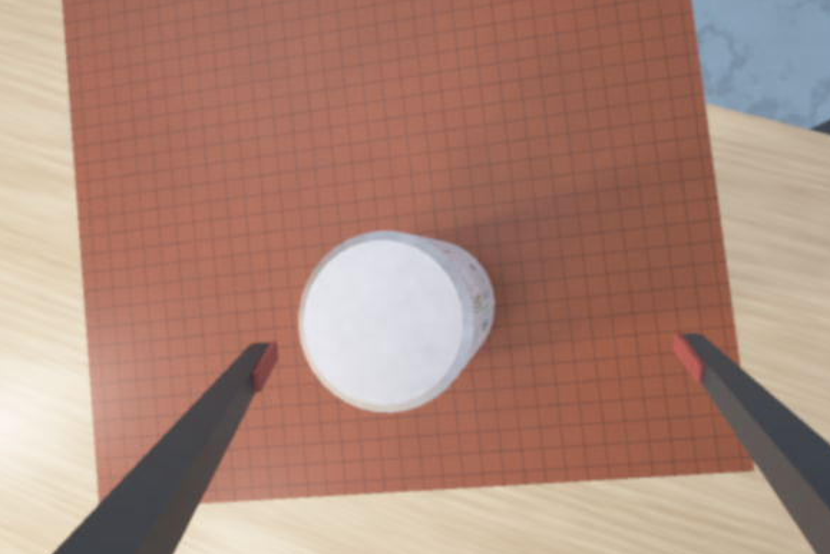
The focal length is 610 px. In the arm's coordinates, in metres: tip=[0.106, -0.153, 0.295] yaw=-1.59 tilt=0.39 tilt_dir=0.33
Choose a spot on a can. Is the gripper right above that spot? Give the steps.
Can: pixel (393, 319)
Spot straight below the gripper: (514, 298)
Error right in the picture ~ -0.043 m
Error up in the picture ~ -0.002 m
Picture right, in the arm's axes = (cos(yaw), sin(yaw)) = (cos(-1.59), sin(-1.59)) = (-0.019, -1.000)
Picture up, in the arm's axes = (-sin(yaw), cos(yaw)) = (1.000, -0.019)
Move = error right * picture right + error up * picture up = -0.043 * (-0.019, -1.000) + (-0.002) * (1.000, -0.019) = (-0.001, 0.043) m
New position = tip + move = (0.106, -0.153) + (-0.001, 0.043) = (0.105, -0.110) m
Distance to move = sqrt((-0.001)**2 + 0.043**2) = 0.043 m
Lined up (within 0.02 m)? 0.043 >= 0.02, so no
